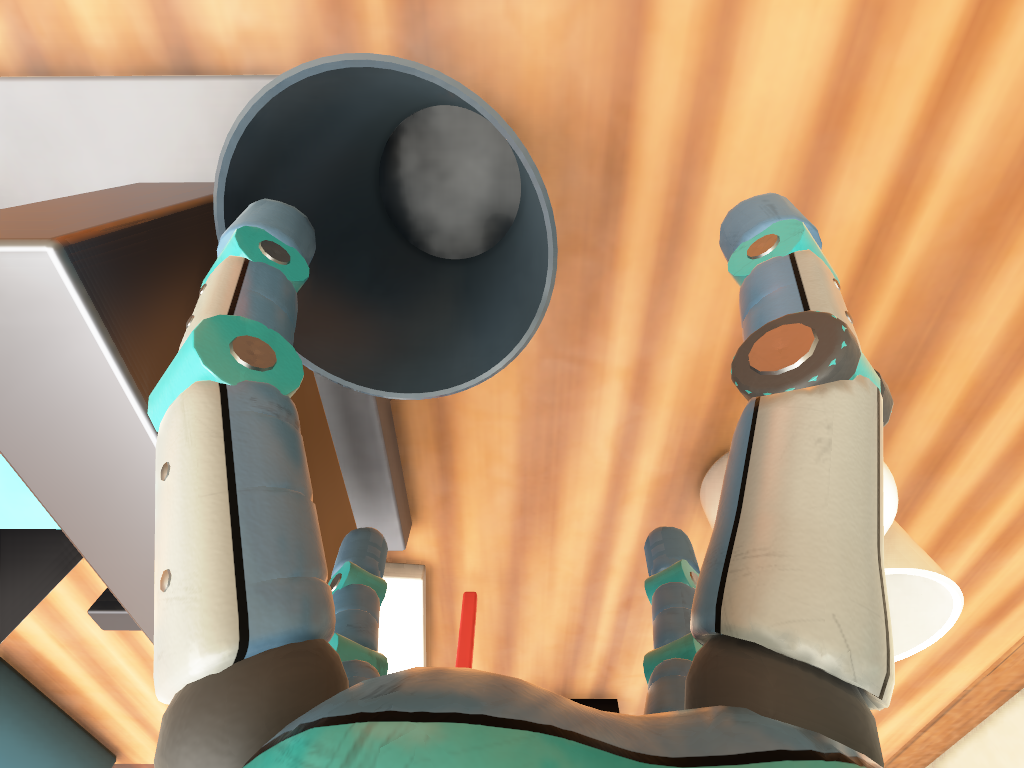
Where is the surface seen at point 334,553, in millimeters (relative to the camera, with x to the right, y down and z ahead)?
(-78, 75, 195)

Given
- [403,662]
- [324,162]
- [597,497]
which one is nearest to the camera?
[324,162]

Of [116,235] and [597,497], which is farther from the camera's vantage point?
[597,497]

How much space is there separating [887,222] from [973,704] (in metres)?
3.165

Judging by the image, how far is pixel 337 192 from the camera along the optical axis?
0.148 meters

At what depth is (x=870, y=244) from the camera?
208 millimetres

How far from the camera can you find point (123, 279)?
9.0cm

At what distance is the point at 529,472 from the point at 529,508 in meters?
0.033

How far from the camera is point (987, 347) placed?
236 mm

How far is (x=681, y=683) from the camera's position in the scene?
0.094 m

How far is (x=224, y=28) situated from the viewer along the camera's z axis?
0.167 m

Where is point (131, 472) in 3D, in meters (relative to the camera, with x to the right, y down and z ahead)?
(-0.090, 0.021, 0.105)

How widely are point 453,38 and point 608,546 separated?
0.308 meters

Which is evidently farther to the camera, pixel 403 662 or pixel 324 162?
pixel 403 662

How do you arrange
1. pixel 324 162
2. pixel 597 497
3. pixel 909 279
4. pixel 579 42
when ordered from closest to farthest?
pixel 324 162, pixel 579 42, pixel 909 279, pixel 597 497

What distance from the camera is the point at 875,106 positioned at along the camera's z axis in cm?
17.9

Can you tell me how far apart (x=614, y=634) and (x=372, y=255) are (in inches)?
14.58

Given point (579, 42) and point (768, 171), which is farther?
point (768, 171)

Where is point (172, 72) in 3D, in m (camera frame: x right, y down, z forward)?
(-0.134, -0.123, 0.175)

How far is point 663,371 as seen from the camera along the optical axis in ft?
0.803

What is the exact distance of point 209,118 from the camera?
16.4 cm

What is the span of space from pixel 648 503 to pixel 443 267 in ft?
0.683

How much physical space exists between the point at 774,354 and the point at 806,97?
0.595 ft
